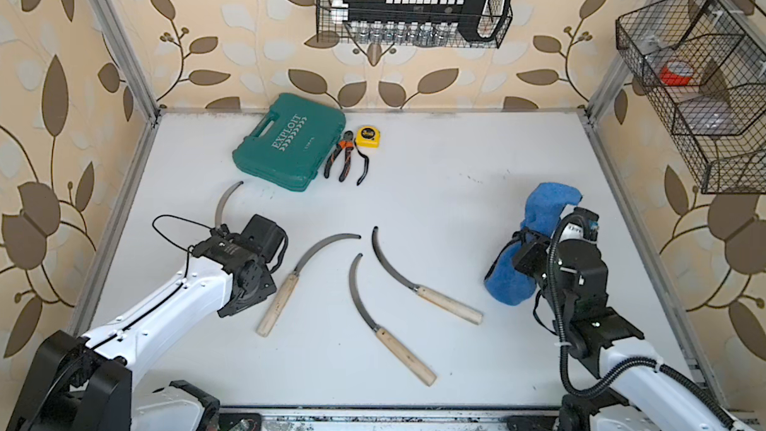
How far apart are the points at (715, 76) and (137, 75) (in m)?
1.221
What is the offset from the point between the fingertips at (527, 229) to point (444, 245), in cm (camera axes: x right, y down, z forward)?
-13.1, 5.0, 10.1
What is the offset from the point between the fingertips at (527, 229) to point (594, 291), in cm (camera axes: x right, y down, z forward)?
0.4, 5.1, -22.3
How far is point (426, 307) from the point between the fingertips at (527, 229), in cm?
24.0
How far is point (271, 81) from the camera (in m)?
1.193
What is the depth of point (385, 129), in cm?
120.2
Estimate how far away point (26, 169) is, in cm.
80.0
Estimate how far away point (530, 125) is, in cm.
121.6
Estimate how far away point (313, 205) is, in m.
1.059
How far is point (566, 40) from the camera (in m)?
1.096
